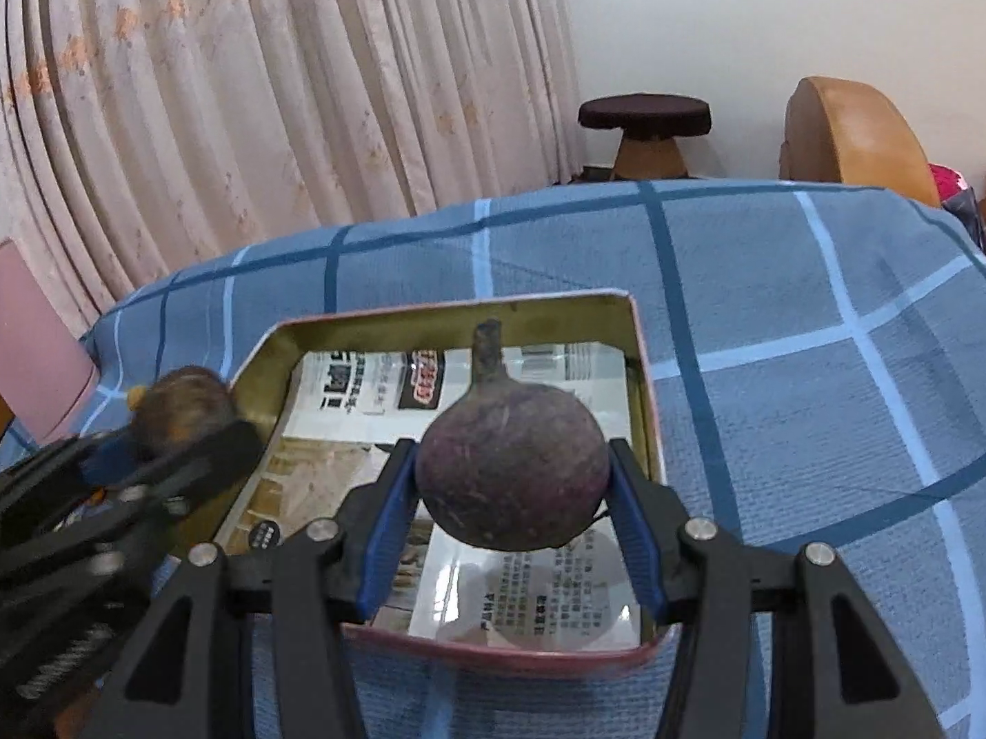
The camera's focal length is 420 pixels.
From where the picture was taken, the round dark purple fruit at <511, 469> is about 8.8 cm away.
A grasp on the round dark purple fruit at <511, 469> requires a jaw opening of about 4.4 cm.
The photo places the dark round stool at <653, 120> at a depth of 153.2 cm.
